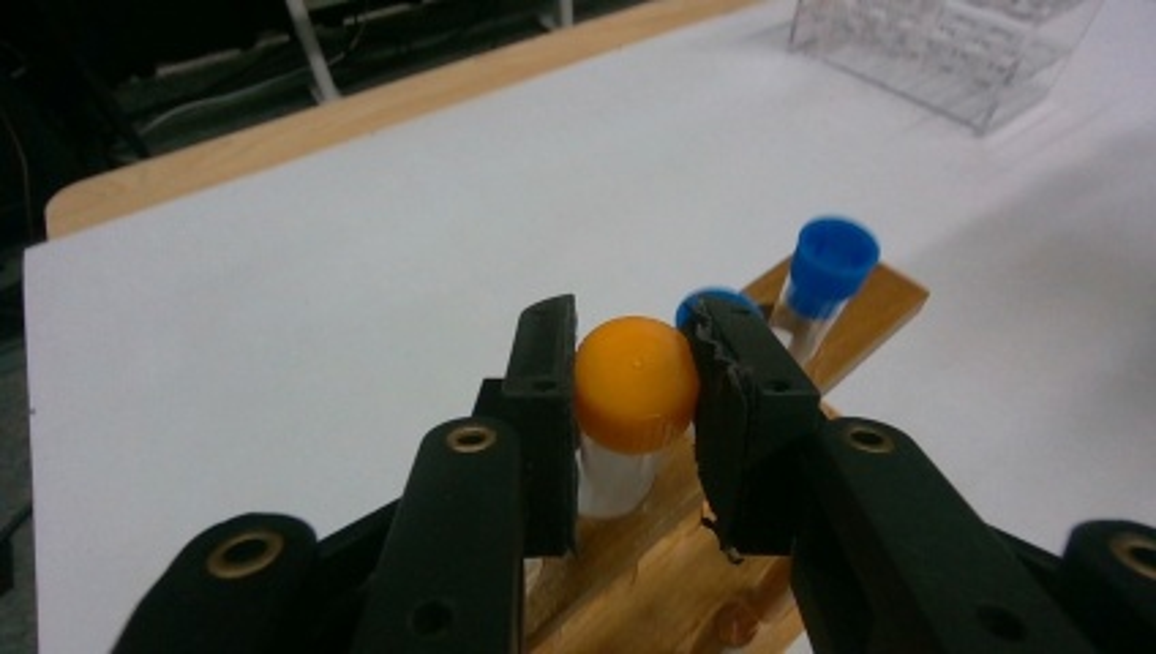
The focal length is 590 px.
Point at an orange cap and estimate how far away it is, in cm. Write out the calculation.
Pixel: (636, 377)
Endpoints: (636, 317), (636, 453)
Span in the image = 453 - 317 = 136 px
Physical span ~ 2.1 cm
Distance = focal length * physical span / span in the image = 590 * 2.1 / 136 = 9.1 cm
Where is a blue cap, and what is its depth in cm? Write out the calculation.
Pixel: (835, 252)
Endpoints: (796, 247), (858, 288)
Span in the image = sqrt((858 - 796)**2 + (288 - 247)**2) = 74 px
Physical span ~ 1.3 cm
Distance = focal length * physical span / span in the image = 590 * 1.3 / 74 = 10.4 cm
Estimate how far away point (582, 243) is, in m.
0.310
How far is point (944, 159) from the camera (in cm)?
34.7
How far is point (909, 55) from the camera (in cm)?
38.1
